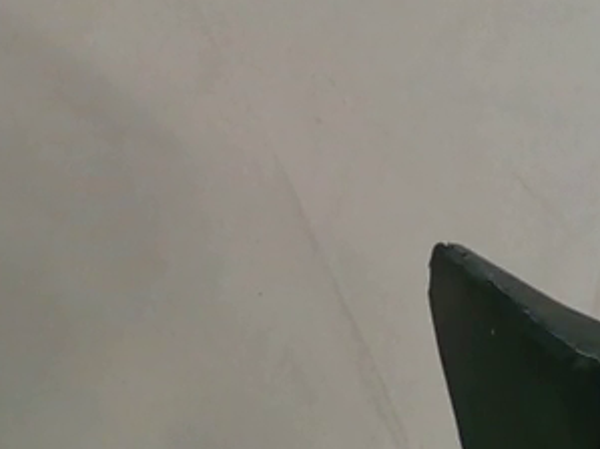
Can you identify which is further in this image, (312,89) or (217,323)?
(312,89)

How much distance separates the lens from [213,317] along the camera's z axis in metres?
0.273

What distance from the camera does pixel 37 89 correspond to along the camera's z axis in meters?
0.253

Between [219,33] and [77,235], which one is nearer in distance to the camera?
[77,235]

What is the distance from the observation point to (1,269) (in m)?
0.239

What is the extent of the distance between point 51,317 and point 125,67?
0.090 m

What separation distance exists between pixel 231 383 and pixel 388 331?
0.224 feet

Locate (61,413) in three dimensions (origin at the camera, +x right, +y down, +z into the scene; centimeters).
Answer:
(-7.4, 5.8, 24.3)

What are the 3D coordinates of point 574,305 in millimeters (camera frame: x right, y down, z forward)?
(121, 35, 361)

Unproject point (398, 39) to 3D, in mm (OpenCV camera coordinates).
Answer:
(42, -80, 335)

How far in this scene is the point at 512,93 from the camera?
0.363m

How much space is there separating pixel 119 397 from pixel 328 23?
0.168 meters

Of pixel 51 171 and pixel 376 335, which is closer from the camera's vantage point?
pixel 51 171

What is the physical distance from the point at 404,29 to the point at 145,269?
15.8 cm

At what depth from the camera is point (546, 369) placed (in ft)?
0.332

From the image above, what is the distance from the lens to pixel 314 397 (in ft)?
0.943

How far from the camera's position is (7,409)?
0.771ft

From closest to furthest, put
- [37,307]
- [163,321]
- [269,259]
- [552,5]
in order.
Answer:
1. [37,307]
2. [163,321]
3. [269,259]
4. [552,5]

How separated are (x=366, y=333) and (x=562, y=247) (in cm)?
11.5

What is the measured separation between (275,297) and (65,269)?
0.077 m

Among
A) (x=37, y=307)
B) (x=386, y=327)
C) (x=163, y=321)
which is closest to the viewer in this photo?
(x=37, y=307)

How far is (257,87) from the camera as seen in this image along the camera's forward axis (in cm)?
29.6

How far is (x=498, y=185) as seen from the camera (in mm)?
349
